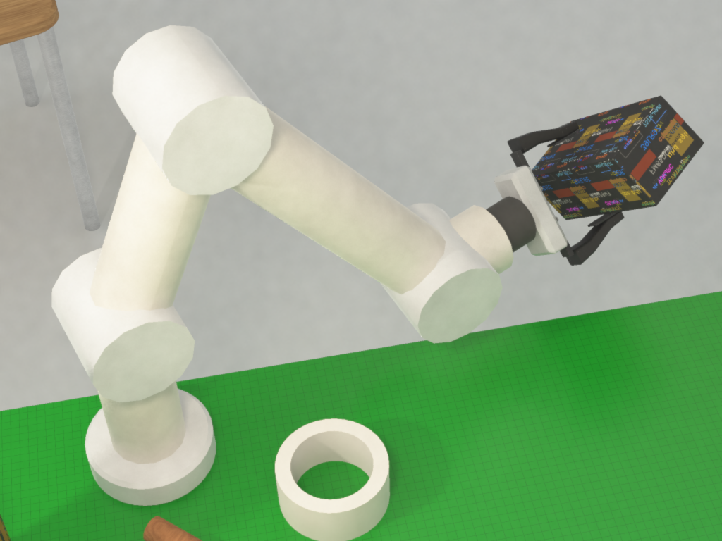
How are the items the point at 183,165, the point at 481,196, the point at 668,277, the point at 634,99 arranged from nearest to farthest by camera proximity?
the point at 183,165
the point at 668,277
the point at 481,196
the point at 634,99

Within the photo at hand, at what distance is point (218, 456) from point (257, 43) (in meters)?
1.576

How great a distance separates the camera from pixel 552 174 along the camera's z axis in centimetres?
138.9

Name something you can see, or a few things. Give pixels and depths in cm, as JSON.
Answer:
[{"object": "box", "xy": [618, 160], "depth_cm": 128.4}]

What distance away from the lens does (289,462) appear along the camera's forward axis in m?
1.248

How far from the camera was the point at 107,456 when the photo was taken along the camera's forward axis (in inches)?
50.21

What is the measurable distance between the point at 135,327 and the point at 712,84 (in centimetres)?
178.1

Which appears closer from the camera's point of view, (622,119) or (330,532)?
(330,532)

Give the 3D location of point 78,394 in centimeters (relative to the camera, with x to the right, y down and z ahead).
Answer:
(-44.4, 19.5, 215.0)

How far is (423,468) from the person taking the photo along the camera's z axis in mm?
1297

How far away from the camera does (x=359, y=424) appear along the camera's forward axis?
127.6 cm

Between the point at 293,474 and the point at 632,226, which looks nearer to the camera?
the point at 293,474

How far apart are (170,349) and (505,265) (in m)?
0.344

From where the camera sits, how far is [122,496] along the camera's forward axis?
1269 mm

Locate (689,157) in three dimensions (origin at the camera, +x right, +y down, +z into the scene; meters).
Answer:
(0.316, -0.109, 1.314)

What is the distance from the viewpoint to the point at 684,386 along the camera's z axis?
135.5 cm

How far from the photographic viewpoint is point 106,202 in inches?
96.36

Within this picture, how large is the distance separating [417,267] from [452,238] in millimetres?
58
